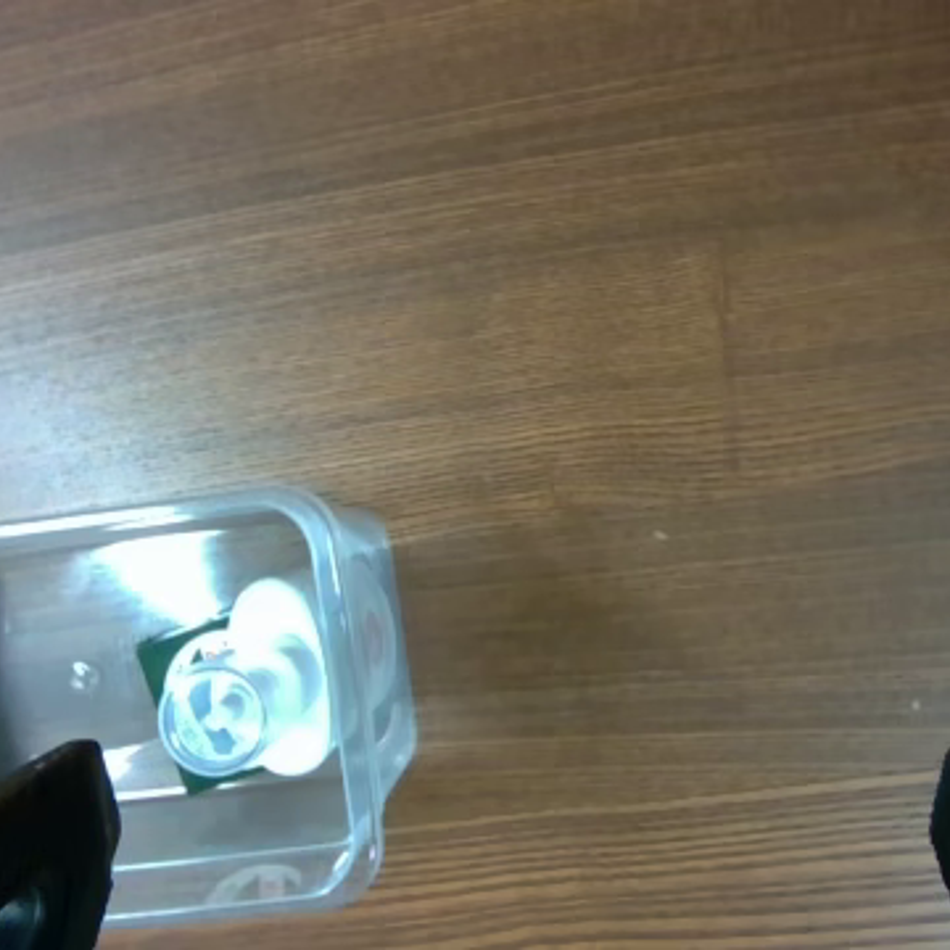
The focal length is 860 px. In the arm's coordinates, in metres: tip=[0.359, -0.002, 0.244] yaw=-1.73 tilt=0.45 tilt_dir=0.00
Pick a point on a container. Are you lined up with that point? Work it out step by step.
Container: pixel (75, 584)
Spot straight below the gripper: (598, 569)
Offset right in the picture ≈ -0.230 m
Offset up in the picture ≈ -0.011 m
Picture right, in the arm's axes = (cos(yaw), sin(yaw)) = (cos(-1.73), sin(-1.73)) = (-0.159, -0.987)
Picture up, in the arm's axes = (-sin(yaw), cos(yaw)) = (0.987, -0.159)
Move = offset right · picture right + offset up · picture up = -0.230 · (-0.159, -0.987) + (-0.011) · (0.987, -0.159) = (0.026, 0.229) m
New position = tip + move = (0.359, -0.002) + (0.026, 0.229) = (0.385, 0.227) m
Length of the move = √(0.026² + 0.229²) = 0.230 m
Lined up (within 0.02 m)? 0.230 ≥ 0.02, so no
